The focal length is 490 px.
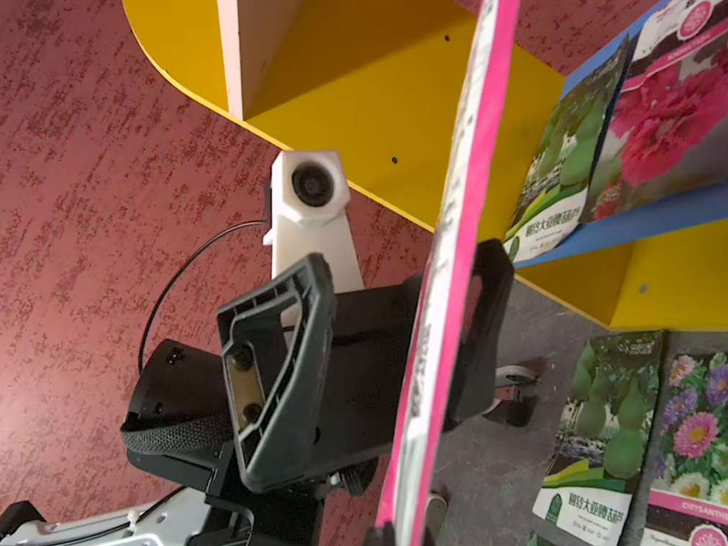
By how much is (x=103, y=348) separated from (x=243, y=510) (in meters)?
0.552

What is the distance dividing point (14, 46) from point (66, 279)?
32.8cm

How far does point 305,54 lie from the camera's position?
0.429m

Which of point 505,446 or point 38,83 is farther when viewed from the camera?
point 38,83

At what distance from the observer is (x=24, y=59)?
75.3cm

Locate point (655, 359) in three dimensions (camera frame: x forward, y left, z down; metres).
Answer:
(0.400, -0.250, 0.069)

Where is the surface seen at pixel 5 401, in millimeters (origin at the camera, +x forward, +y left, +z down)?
(711, 496, 167)

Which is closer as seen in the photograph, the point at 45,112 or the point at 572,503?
the point at 572,503

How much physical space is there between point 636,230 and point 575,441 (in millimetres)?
255

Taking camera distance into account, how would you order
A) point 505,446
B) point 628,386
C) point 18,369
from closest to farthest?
point 628,386 < point 505,446 < point 18,369

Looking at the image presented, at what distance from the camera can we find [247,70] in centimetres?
35.0

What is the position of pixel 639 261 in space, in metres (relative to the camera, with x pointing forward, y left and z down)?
(0.465, -0.273, -0.011)

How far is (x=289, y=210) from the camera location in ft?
0.784

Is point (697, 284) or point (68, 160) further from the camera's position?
point (68, 160)

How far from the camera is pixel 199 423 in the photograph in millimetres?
269

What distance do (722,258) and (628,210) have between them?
158 mm

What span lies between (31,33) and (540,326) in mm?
831

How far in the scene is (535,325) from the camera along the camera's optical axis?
62.3cm

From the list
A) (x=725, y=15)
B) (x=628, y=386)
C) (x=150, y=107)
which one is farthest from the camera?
(x=150, y=107)

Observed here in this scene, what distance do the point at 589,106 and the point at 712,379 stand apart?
0.222 metres

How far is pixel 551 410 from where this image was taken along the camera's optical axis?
0.522m

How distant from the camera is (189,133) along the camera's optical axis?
0.791 metres

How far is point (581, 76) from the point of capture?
44.9cm
